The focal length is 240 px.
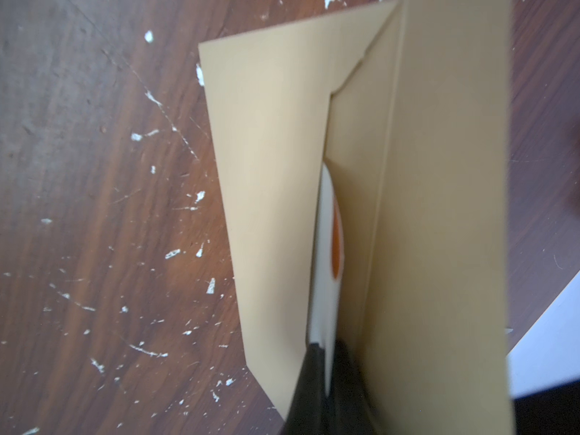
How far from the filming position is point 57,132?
0.120m

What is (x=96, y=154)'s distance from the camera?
12.8 cm

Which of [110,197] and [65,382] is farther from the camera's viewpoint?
[65,382]

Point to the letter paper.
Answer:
[323, 263]

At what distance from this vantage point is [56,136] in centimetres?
12.1

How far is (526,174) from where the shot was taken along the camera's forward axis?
23.5 centimetres

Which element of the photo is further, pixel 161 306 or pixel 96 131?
pixel 161 306

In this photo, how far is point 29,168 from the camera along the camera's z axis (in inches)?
4.83

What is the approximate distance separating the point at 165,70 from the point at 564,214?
1.497 ft

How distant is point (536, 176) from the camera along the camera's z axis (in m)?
0.242

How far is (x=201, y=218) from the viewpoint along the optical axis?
0.533 ft

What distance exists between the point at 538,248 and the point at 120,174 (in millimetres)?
457

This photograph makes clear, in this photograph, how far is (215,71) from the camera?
0.433ft

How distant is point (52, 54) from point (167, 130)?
4.6 centimetres

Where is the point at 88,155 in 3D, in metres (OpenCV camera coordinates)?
(-0.097, -0.028, 0.128)

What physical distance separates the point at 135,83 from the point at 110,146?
0.032 m

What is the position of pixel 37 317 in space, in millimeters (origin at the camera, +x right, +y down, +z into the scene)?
(-140, 52, 150)

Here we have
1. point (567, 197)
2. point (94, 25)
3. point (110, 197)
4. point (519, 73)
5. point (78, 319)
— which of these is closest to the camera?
point (94, 25)
